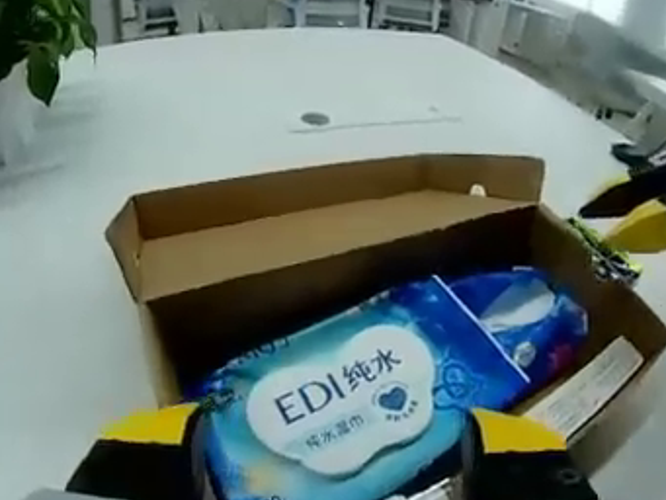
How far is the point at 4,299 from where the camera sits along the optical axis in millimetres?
272

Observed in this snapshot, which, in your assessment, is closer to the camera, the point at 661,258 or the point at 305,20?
the point at 661,258

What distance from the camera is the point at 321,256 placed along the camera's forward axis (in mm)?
228

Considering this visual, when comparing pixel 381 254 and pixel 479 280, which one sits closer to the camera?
pixel 381 254

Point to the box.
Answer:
(278,223)

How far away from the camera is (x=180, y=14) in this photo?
92.52 inches

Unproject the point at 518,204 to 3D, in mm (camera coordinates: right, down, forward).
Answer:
(147, -35, 301)

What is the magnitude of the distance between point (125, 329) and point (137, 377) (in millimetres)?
44

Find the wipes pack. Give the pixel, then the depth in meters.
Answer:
[346,418], 0.208 meters

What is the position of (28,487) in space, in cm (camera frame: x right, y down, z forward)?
(-19.0, 15.3, 17.3)

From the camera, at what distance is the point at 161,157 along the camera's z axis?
0.455 meters

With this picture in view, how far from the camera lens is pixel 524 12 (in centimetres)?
365.4

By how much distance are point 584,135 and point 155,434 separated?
0.850 m

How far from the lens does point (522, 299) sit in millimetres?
270

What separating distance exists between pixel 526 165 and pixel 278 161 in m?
0.277

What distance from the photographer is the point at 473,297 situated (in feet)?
0.890

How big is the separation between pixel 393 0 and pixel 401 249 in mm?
3163

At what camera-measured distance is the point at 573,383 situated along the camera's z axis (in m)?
0.207

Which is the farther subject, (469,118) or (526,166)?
(469,118)
